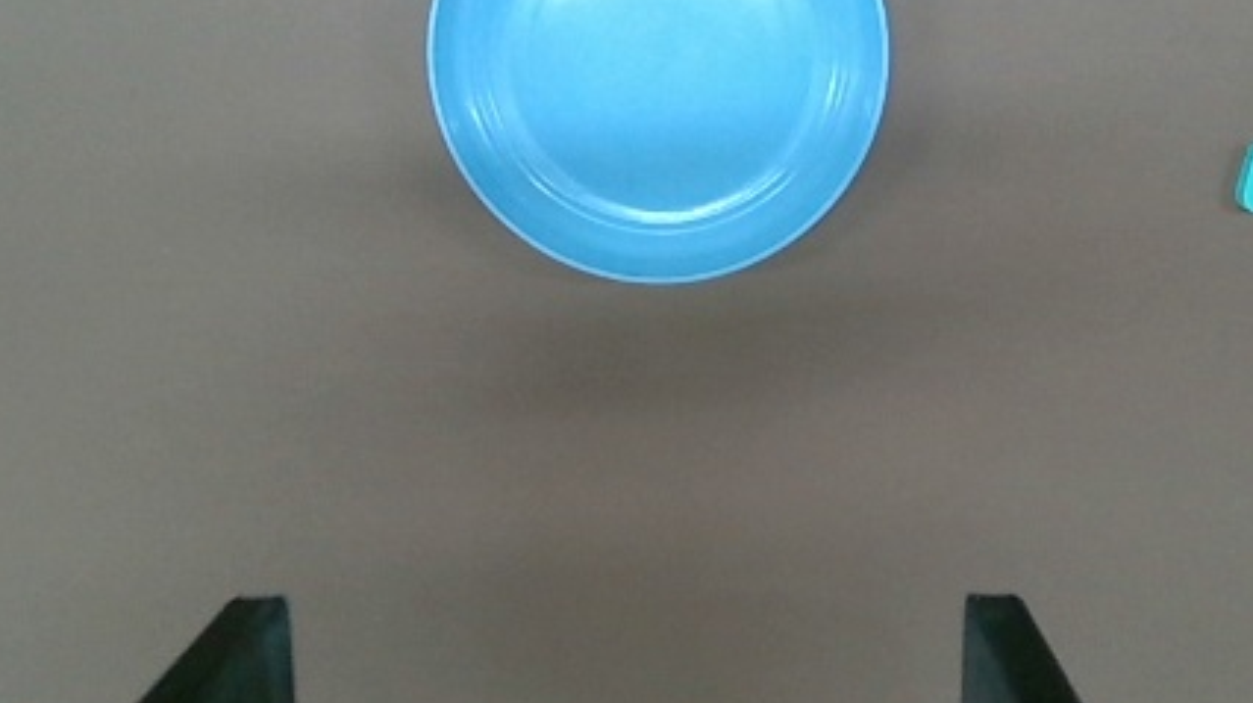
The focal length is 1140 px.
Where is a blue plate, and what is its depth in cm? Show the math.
Pixel: (657, 42)
Endpoints: (430, 52), (886, 52)
Size in pixels = 886 - 430 = 456 px
True size ≈ 19.6 cm
Distance from the camera = focal length × true size / size in pixels = 1140 × 19.6 / 456 = 49.0 cm
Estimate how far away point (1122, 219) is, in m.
0.531
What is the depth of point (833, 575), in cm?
56.5
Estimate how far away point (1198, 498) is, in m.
0.560
